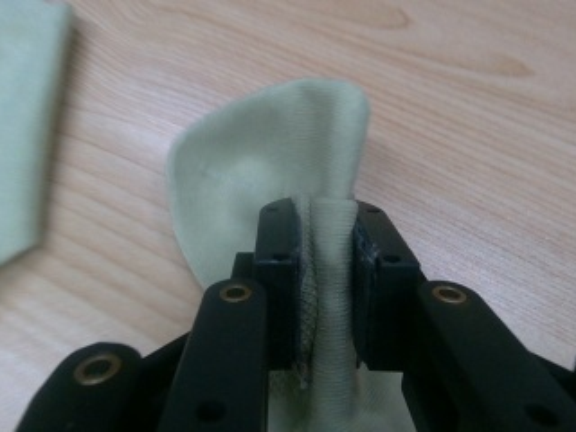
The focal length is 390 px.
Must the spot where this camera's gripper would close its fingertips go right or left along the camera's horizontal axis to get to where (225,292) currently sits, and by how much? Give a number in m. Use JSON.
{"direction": "left", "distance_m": 0.018}

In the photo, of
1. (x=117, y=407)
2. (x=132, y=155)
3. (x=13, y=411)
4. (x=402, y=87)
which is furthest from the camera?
(x=402, y=87)

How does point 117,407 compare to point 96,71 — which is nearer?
point 117,407

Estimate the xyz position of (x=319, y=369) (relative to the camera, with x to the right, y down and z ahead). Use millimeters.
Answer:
(7, 33, 85)

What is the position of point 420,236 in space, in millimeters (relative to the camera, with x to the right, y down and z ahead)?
(42, 7, 126)

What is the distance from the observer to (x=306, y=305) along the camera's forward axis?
0.282 feet

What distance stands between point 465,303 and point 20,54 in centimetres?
14.4

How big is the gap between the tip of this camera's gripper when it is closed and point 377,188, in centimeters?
3.3

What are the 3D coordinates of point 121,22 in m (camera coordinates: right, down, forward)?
(-0.063, -0.073, 0.145)

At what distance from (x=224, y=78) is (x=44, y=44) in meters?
0.058

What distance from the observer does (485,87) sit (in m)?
0.150

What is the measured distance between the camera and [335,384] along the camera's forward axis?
0.274ft

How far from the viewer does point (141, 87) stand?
13.6 cm

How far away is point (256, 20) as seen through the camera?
0.151 m

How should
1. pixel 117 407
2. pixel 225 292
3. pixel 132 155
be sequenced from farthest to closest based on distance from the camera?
pixel 132 155 > pixel 225 292 > pixel 117 407

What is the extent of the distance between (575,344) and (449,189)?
59 millimetres

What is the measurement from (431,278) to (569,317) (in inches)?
1.73

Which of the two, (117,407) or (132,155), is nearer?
(117,407)

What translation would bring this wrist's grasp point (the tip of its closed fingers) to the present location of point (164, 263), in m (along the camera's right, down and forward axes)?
(-0.043, 0.008, 0.002)

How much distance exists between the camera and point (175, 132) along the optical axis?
131mm

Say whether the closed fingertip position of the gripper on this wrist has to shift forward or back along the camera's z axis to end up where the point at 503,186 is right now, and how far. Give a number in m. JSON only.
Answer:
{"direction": "forward", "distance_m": 0.023}

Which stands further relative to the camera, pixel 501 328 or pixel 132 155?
pixel 132 155

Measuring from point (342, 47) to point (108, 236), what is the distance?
109mm

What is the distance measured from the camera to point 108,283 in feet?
0.366

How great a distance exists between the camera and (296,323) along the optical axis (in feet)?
0.257

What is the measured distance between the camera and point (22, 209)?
0.353 feet

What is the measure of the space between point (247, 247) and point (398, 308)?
0.040 meters
